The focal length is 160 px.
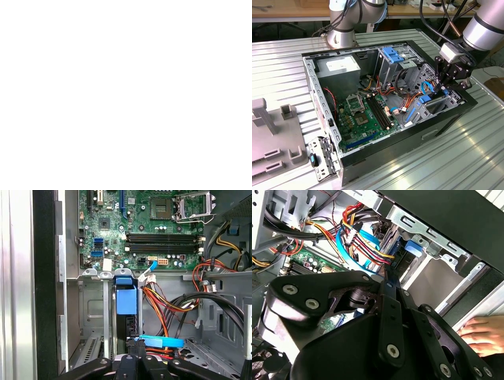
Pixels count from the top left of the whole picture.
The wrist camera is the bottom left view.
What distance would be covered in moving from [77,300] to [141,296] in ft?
0.548

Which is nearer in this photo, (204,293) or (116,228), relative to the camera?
(204,293)

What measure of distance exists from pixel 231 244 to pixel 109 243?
218mm

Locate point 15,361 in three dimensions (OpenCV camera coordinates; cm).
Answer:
(-22.6, 15.2, 31.6)

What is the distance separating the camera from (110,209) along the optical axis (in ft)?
0.991

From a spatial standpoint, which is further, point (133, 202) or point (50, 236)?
point (133, 202)

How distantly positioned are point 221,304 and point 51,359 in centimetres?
23.6

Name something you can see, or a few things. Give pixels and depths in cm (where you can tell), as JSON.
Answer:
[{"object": "disk", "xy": [126, 305], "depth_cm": 16.6}, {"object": "flat blue cable", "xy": [162, 341]}]

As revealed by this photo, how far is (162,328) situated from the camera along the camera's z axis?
26.3 cm

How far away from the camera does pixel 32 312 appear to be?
0.316m

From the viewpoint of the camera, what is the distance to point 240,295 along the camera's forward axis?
222 millimetres

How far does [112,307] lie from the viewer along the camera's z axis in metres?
0.171

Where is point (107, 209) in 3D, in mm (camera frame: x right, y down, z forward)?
(-37, -150, 303)

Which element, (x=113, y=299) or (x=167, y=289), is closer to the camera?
(x=113, y=299)

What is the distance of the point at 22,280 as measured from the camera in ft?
1.027

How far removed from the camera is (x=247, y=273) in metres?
0.204

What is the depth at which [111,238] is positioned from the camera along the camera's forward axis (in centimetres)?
30.5

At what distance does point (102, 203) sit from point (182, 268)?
7.92 inches
